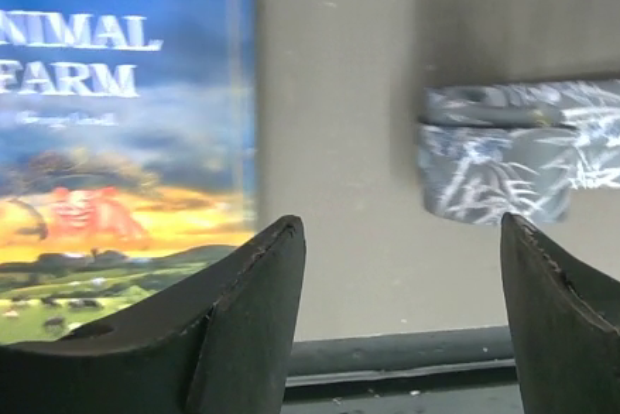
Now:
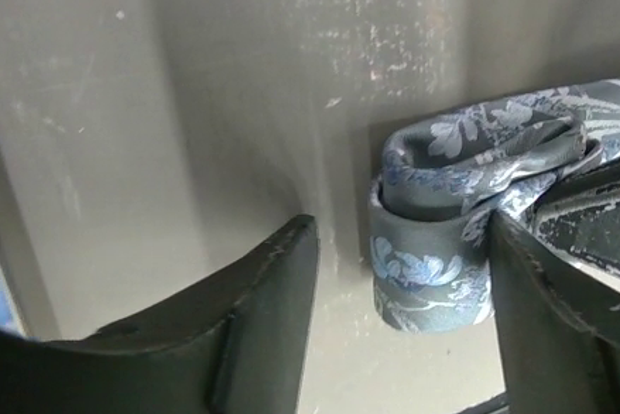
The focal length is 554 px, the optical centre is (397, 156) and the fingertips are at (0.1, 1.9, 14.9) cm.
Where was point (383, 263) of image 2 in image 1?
[431, 171]
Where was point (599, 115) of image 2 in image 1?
[609, 103]
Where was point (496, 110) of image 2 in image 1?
[533, 89]
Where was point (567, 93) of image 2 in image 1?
[584, 85]
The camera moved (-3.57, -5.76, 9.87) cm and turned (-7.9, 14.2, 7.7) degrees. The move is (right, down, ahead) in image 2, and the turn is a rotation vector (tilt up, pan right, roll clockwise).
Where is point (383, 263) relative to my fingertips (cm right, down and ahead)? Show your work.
Match in image 1: (431, 171)
Lens distortion: small
Corrected for the turn = (431, 171) rotated by (7.9, -14.2, -7.7) degrees = (289, 98)
Parallax in y = 98 − 263 = -165 px
Pixels from centre = 98 − 156 = -58 px
Depth = (focal length × move down − pixels from centre × move ahead) ÷ parallax = (554 × (-5.76) − (-58) × 9.87) ÷ (-165) = (-3191.04 − (-572.46)) ÷ (-165) = -2618.58 ÷ (-165) = 15.9 cm
Right of the camera = (x − centre x) × depth ÷ focal length = (383 − 397) × 15.9 ÷ 554 = -0.4 cm
Down from the camera = (y − centre y) × depth ÷ focal length = (263 − 156) × 15.9 ÷ 554 = 3.1 cm
Offset = (right, down, depth) − fingertips = (-0.4, 3.1, 15.9) − (0.1, 1.9, 14.9) = (-0.5, 1.2, 1.0) cm
Between the fingers? maybe
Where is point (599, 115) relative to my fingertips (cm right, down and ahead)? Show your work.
Match in image 1: (609, 103)
Lens distortion: small
Corrected for the turn = (609, 103) rotated by (7.9, -14.2, -7.7) degrees = (452, 11)
Parallax in x = 452 − 599 = -147 px
Pixels from centre = 452 − 397 = 55 px
Depth = (focal length × move right − pixels from centre × move ahead) ÷ parallax = (554 × (-3.57) − 55 × 9.87) ÷ (-147) = (-1977.78 − 542.85) ÷ (-147) = -2520.63 ÷ (-147) = 17.1 cm
Right of the camera = (x − centre x) × depth ÷ focal length = (599 − 397) × 17.1 ÷ 554 = 6.2 cm
Down from the camera = (y − centre y) × depth ÷ focal length = (115 − 156) × 17.1 ÷ 554 = -1.3 cm
Offset = (right, down, depth) − fingertips = (6.2, -1.3, 17.1) − (0.1, 1.9, 14.9) = (6.1, -3.2, 2.2) cm
Between the fingers? no
